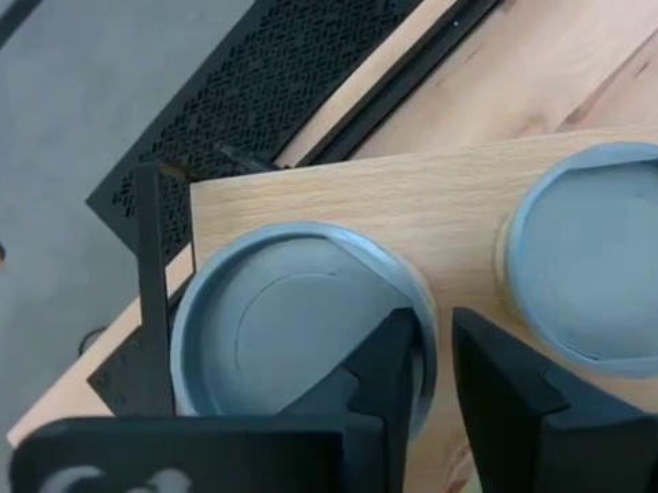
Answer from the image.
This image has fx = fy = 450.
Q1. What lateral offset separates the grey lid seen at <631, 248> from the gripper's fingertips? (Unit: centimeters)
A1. From here, 6 cm right.

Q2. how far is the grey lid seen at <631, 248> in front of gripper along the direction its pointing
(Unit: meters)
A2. Roughly 0.02 m.

